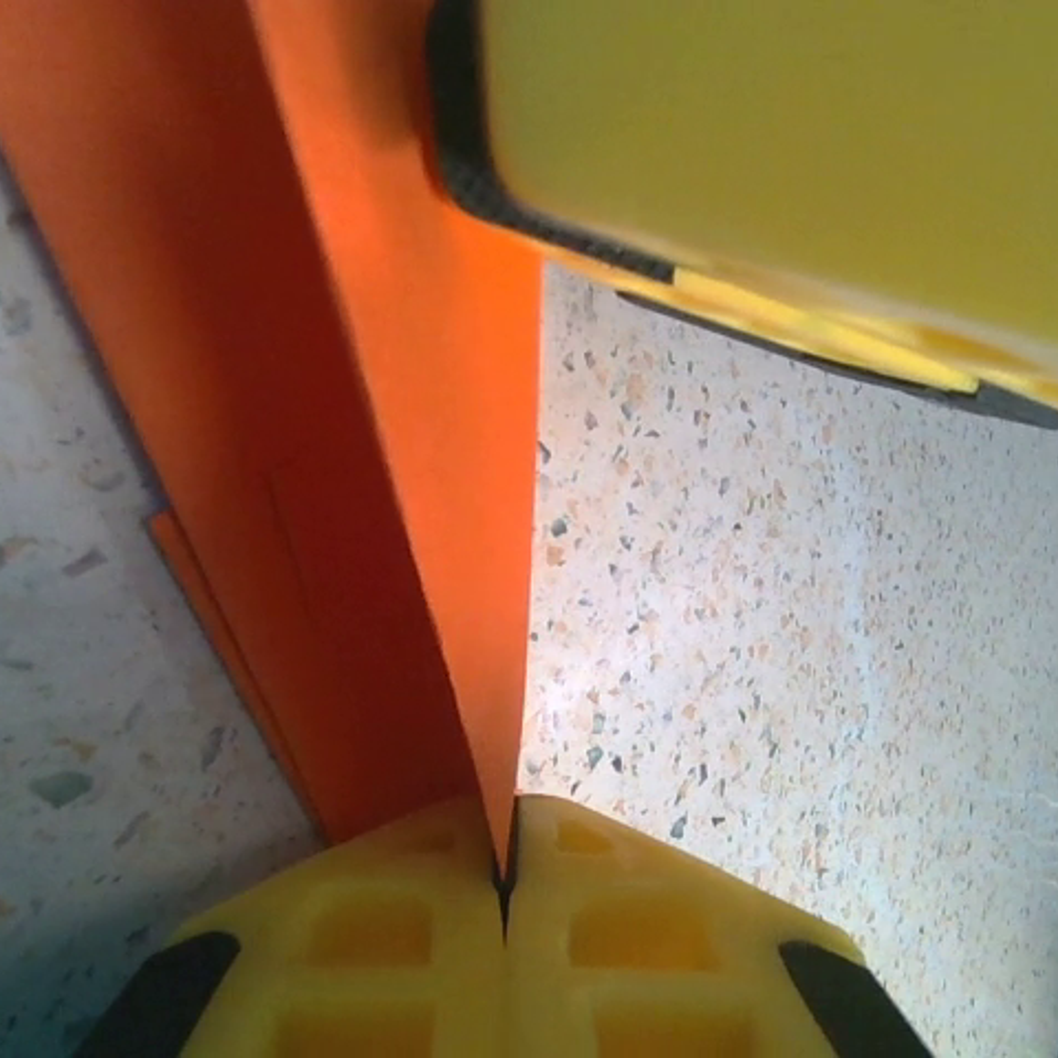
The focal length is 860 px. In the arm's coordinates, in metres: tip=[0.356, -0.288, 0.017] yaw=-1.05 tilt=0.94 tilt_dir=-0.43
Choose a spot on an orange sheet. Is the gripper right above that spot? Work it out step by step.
Orange sheet: at (316, 336)
Going straight down, the gripper lands at: (459, 827)
Offset right in the picture ≈ -0.025 m
Offset up in the picture ≈ 0.051 m
Picture right, in the arm's axes = (cos(yaw), sin(yaw)) = (cos(-1.05), sin(-1.05)) = (0.498, -0.867)
Picture up, in the arm's axes = (-sin(yaw), cos(yaw)) = (0.867, 0.498)
Move = offset right × picture right + offset up × picture up = -0.025 × (0.498, -0.867) + 0.051 × (0.867, 0.498) = (0.032, 0.047) m
New position = tip + move = (0.356, -0.288) + (0.032, 0.047) = (0.388, -0.241) m
Distance to move = √(0.032² + 0.047²) = 0.057 m
Lined up (within 0.02 m)? 0.057 ≥ 0.02, so no
